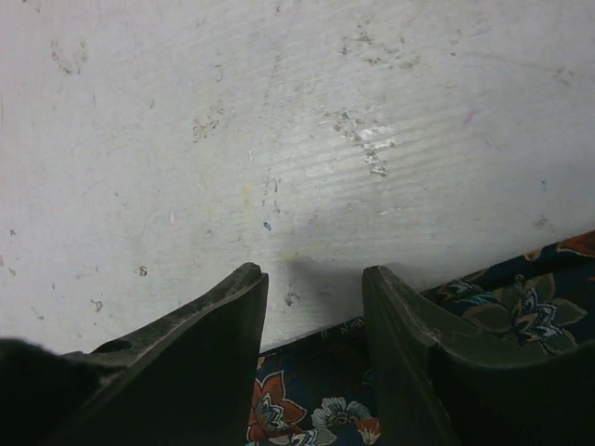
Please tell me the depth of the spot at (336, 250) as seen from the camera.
0.156 metres.
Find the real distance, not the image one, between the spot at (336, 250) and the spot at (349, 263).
0.007 metres.
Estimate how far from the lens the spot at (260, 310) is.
0.146 metres.
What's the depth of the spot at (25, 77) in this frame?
0.218 metres.
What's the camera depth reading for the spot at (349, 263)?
0.154 metres.
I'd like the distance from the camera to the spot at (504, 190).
0.129 metres.
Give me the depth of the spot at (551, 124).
0.122 metres.
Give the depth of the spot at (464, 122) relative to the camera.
0.133 metres.
